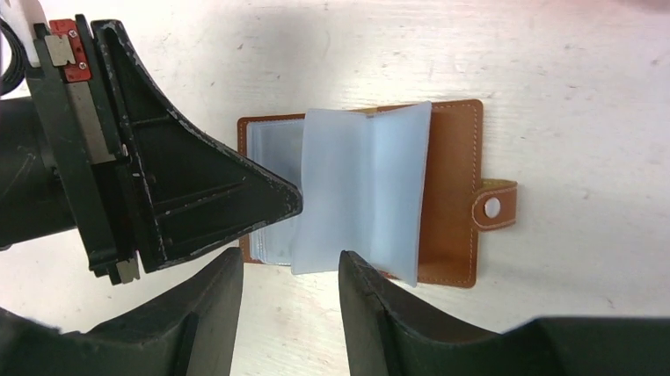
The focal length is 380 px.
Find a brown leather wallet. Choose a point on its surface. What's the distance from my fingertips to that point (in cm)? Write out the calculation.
Where the fingertips would meet: at (289, 257), depth ≈ 14.9 cm
Brown leather wallet: at (456, 214), depth ≈ 22.1 cm
Forward = object depth - fingertip depth = 22.1 - 14.9 = 7.2 cm
Right of the fingertips ≈ 9.6 cm
Down from the fingertips ≈ -1.6 cm
Total distance = sqrt(forward^2 + right^2 + down^2) = sqrt(7.2^2 + 9.6^2 + (-1.6)^2) = 12.1 cm
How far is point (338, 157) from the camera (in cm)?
22.7
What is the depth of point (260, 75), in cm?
26.7
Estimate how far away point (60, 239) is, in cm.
37.4
